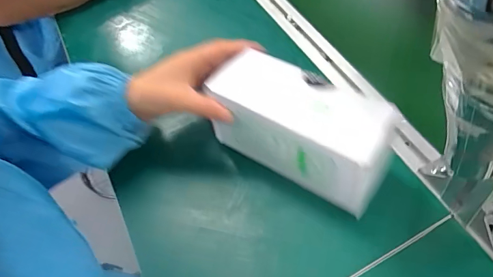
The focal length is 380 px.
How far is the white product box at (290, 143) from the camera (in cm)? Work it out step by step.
Edge pixels: (209, 76), (385, 174)
Actual span ≈ 21.0 cm
Apparent span = √((385 - 209)² + (174 - 76)²) = 201 px
Depth = focal length × actual span / apparent span = 380 × 21.0 / 201 = 39.7 cm
